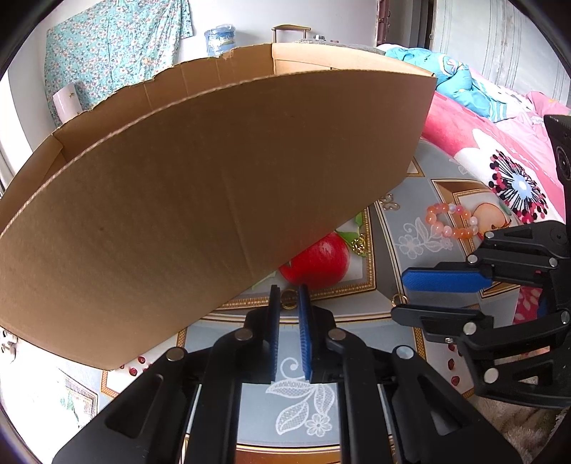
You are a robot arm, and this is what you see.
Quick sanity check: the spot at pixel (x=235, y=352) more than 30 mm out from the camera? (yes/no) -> Yes.
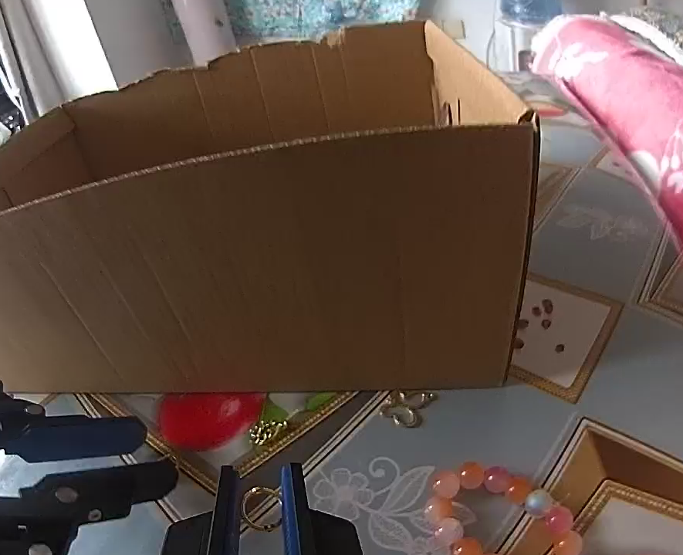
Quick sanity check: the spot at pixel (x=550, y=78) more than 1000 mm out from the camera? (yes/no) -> No.
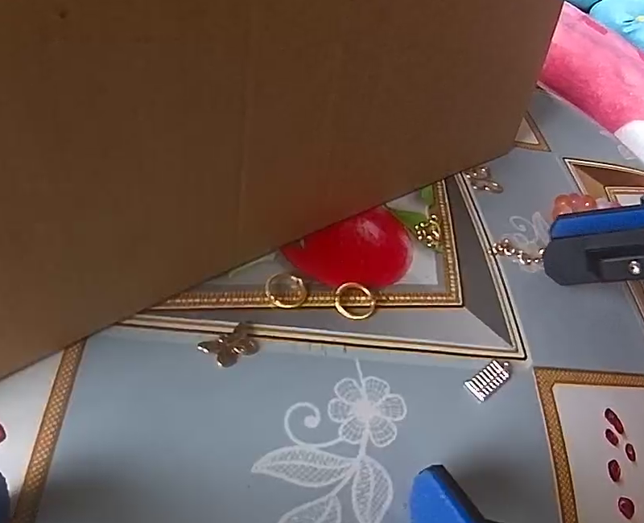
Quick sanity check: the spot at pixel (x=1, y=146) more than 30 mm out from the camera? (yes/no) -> Yes.
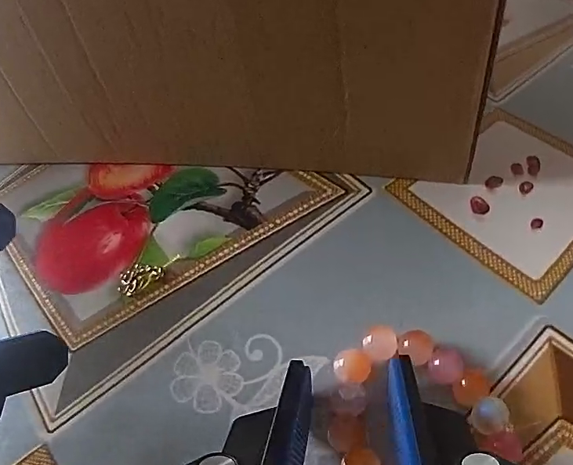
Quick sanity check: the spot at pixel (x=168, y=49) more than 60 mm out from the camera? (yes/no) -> Yes.
